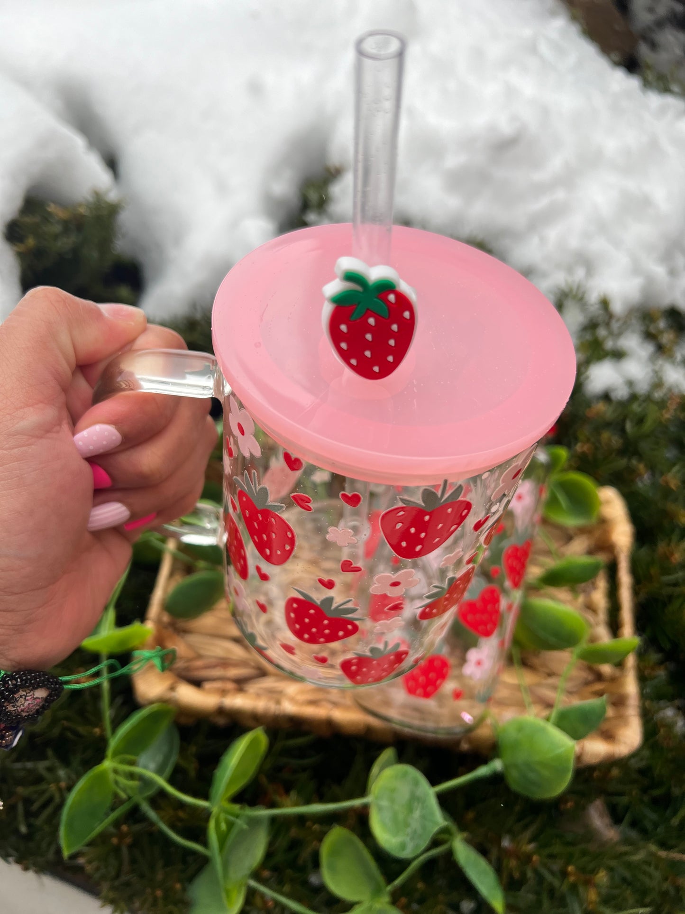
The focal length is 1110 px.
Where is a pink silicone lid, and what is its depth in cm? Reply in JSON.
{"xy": [439, 381], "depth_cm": 29.4}
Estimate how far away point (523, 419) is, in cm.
28.7
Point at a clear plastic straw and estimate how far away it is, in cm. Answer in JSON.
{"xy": [376, 143], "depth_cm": 27.0}
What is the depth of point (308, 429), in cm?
27.9
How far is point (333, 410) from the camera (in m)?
0.284
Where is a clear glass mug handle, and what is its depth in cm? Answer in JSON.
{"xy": [174, 384], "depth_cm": 34.0}
